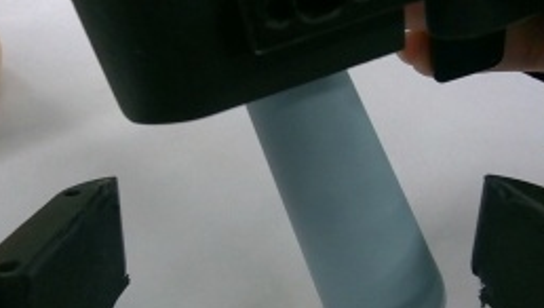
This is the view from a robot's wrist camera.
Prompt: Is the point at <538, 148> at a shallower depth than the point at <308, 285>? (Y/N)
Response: N.

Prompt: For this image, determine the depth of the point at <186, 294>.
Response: 0.17 m.

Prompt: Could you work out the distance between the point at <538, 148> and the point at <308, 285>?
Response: 0.22 m.

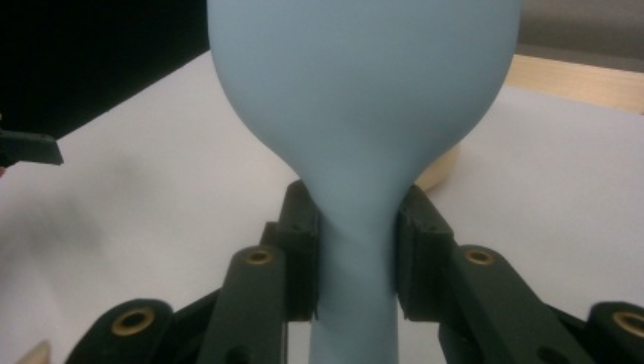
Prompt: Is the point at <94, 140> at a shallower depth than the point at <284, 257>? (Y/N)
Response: N.

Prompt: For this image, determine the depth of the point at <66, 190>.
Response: 0.35 m.

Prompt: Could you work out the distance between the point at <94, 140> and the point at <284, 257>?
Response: 0.44 m.

